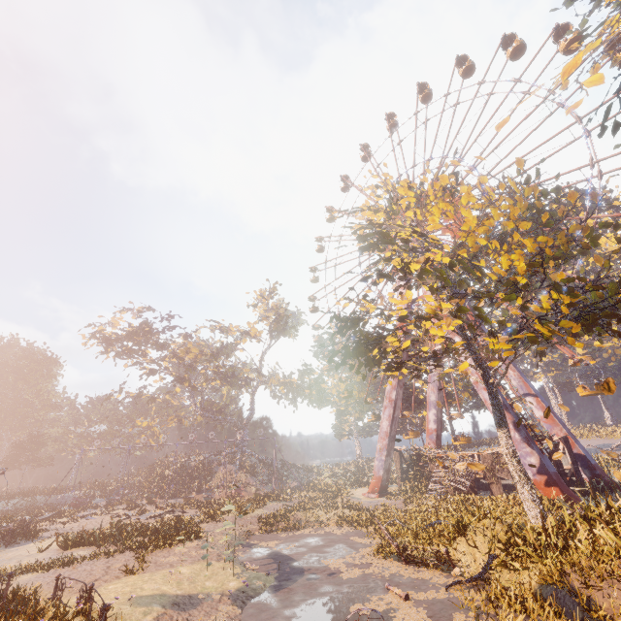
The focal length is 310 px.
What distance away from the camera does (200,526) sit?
2003 cm

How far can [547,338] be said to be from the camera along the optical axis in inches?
451

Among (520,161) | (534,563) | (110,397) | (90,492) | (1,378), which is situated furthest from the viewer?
(1,378)

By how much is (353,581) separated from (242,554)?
6.79m

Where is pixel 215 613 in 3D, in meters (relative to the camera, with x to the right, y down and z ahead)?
(-2.87, 9.21, 9.43)

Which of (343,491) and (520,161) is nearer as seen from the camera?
(520,161)

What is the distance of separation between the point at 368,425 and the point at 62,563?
6097 centimetres

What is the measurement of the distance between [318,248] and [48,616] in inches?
1987

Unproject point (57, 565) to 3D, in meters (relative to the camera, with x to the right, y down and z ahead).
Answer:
(-10.89, 10.97, 13.38)

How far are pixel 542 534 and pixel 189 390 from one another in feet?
164

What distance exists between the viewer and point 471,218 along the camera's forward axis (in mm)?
12875

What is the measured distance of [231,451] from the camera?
4931cm

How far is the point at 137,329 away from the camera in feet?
151

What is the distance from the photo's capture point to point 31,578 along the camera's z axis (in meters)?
12.4

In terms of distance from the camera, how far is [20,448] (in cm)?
5203

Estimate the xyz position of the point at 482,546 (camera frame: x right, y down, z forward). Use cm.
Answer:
(645, 885, 1163)

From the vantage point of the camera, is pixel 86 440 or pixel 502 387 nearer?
pixel 502 387

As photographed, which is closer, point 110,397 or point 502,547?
point 502,547

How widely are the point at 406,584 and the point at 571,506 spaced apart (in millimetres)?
13489

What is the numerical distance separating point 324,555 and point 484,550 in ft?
23.2

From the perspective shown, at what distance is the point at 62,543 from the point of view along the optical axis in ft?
53.1

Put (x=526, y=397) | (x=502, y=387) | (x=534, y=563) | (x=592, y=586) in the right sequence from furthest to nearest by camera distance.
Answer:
(x=526, y=397), (x=502, y=387), (x=534, y=563), (x=592, y=586)

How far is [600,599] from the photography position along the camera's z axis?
7.93 metres
